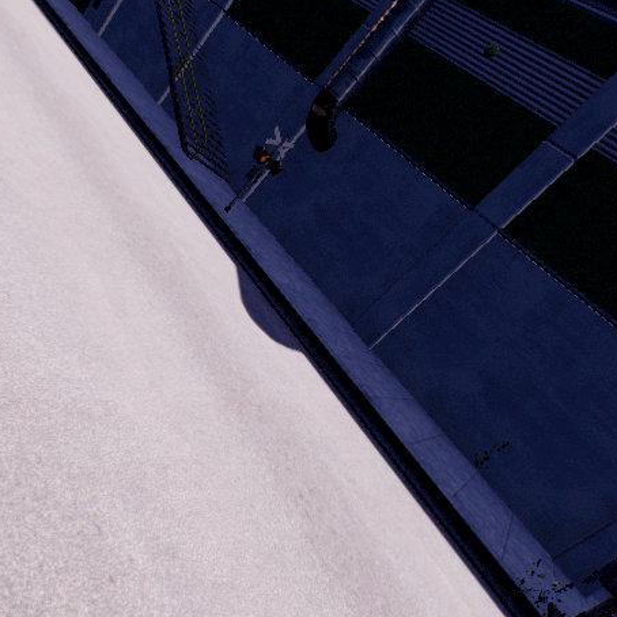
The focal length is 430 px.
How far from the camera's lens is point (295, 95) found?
17391 mm

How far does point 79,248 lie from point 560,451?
38.8 feet

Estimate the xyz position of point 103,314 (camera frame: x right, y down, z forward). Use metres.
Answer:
(-2.32, 0.08, 4.75)

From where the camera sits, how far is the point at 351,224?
15204mm

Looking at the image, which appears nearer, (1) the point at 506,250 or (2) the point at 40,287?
(2) the point at 40,287

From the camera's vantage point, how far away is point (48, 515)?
102 inches

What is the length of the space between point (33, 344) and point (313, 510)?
3470 millimetres

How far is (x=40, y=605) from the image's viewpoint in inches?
85.8

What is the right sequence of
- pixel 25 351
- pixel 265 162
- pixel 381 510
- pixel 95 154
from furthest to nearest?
pixel 265 162
pixel 95 154
pixel 381 510
pixel 25 351

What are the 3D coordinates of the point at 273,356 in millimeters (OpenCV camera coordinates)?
(-644, 888, 7784)

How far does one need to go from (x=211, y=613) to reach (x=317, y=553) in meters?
1.69

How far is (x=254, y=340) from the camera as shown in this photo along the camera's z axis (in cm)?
769

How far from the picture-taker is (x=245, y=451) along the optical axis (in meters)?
4.81

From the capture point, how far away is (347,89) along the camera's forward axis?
14.8 metres

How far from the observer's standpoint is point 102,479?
3098 mm

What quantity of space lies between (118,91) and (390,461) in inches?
593

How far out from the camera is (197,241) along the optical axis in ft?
31.8

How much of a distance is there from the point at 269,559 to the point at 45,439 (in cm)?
221

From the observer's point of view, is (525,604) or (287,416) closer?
(287,416)

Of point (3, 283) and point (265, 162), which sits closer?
point (3, 283)

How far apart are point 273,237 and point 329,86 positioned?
5.26 meters

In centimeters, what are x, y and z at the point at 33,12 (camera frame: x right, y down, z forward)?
(-1022, -1090, 1603)

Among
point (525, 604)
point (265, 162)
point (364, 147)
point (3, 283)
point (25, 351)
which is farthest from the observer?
point (364, 147)
